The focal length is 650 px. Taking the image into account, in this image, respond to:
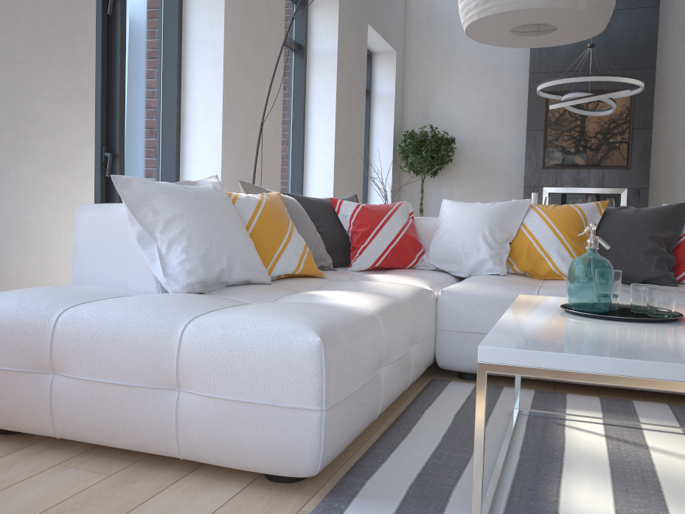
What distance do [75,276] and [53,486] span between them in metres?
0.98

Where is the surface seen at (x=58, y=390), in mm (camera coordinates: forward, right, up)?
(1842, -796, -374)

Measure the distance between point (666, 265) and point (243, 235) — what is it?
200cm

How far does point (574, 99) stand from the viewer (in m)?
6.20

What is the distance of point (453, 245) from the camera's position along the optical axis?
11.3 ft

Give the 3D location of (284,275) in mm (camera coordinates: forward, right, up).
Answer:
(2763, -246, -78)

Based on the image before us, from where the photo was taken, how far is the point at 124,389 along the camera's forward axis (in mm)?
1761

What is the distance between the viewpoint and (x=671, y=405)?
2541 millimetres

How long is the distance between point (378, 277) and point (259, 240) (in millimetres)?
635

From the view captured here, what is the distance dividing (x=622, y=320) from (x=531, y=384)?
1.18 m

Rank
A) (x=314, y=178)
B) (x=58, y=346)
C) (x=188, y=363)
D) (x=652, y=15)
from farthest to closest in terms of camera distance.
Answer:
(x=652, y=15)
(x=314, y=178)
(x=58, y=346)
(x=188, y=363)

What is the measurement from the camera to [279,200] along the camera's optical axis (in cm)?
296

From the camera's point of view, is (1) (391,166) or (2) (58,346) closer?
(2) (58,346)

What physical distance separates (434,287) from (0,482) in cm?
186

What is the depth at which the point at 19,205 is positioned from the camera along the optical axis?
299 cm

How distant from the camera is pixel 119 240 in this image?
2.37 meters

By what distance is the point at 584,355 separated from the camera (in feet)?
4.14

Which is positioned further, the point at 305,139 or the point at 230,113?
the point at 305,139

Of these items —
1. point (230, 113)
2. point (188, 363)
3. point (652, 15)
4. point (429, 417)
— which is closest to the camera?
point (188, 363)

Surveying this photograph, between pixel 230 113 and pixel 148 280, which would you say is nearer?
pixel 148 280

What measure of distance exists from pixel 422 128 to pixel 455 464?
733 centimetres

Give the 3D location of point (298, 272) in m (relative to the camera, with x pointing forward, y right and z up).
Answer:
(2.77, -0.19, -0.07)

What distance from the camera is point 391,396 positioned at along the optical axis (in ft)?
7.17
